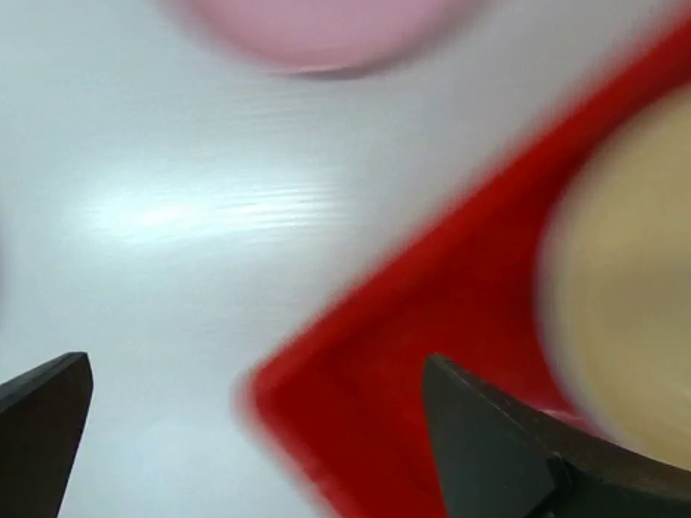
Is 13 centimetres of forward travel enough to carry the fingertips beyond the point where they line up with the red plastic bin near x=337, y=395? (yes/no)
yes

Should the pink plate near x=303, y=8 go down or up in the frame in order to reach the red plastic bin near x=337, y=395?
down

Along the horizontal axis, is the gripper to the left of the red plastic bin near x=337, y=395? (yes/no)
yes

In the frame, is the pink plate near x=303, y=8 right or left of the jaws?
right

